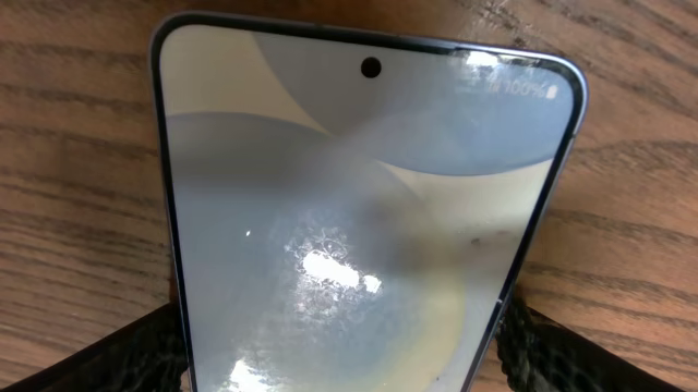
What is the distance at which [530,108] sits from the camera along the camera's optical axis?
66mm

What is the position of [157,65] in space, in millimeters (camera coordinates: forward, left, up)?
(66, 36, 25)

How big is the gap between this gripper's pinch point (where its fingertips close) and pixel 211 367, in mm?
39

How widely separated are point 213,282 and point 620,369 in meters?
0.083

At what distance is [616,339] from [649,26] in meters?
0.082

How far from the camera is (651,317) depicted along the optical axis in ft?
0.312

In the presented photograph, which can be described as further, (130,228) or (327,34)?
(130,228)

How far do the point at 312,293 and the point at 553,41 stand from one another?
7.2cm

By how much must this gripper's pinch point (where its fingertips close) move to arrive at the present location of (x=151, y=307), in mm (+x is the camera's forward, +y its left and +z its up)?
(0, 53, 4)

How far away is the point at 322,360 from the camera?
0.093 metres

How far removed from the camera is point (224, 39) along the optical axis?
0.062 metres

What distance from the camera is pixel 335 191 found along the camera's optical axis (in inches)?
2.86

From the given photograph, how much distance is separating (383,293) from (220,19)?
66mm

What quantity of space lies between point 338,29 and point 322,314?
6.3 cm

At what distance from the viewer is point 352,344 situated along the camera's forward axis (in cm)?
9.0

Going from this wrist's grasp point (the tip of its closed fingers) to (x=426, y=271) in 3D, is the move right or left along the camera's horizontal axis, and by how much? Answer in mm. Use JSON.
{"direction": "right", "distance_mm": 19}

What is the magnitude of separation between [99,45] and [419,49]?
0.060 meters

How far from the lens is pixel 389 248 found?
0.258ft

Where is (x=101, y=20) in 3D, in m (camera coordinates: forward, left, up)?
(0.065, 0.046, 0.033)

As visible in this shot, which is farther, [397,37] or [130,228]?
[130,228]

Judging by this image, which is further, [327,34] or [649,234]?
[649,234]

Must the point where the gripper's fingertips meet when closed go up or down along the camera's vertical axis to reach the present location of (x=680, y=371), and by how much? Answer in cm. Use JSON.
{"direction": "down", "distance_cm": 1.8}

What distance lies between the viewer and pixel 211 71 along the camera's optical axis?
0.210ft

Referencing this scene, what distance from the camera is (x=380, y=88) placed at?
64 millimetres

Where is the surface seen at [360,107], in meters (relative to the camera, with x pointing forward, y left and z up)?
(0.066, -0.002, 0.017)
